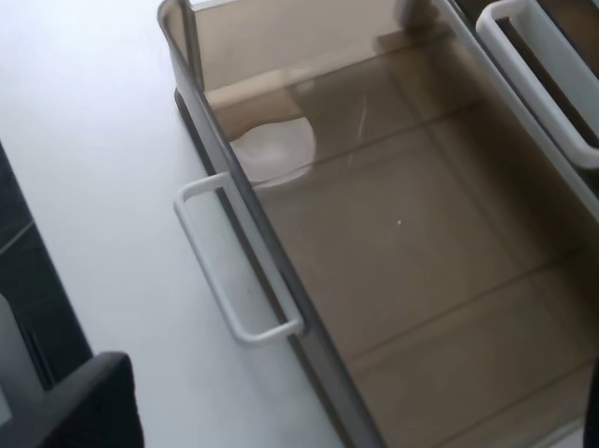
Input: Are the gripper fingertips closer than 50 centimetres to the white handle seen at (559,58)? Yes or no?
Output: yes
